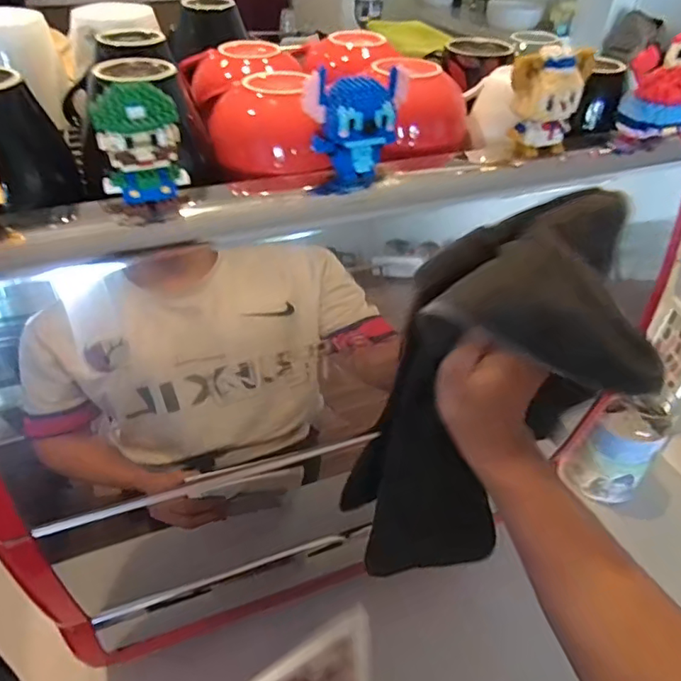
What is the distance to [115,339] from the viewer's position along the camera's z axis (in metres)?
0.611

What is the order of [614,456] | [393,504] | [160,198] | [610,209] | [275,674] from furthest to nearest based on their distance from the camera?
[614,456]
[393,504]
[275,674]
[610,209]
[160,198]

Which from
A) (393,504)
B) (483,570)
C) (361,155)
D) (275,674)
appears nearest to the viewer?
(361,155)

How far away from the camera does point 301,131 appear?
335mm

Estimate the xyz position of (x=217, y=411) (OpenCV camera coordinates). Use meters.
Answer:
(-0.162, 0.092, 0.686)

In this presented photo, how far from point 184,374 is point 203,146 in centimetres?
38.6

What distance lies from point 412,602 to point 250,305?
1.303 ft

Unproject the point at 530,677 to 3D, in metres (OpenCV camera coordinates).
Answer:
(0.199, 0.358, 0.593)

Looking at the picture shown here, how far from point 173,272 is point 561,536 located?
47.5 cm

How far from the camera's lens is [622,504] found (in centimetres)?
77.0

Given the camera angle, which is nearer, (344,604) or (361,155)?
(361,155)

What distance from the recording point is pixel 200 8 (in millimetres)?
434

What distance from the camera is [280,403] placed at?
2.305 ft

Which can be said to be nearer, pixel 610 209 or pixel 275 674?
pixel 610 209

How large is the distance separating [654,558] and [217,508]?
1.987ft

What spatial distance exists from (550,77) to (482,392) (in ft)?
0.646

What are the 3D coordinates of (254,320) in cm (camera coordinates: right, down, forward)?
(-10.9, -2.5, 65.4)

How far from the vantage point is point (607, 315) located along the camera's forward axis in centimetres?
33.1

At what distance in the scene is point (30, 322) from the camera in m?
0.605

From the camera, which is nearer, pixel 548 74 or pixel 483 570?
pixel 548 74

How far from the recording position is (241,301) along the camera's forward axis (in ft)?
2.147

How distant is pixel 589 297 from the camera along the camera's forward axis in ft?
1.098

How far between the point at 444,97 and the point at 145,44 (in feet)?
0.671
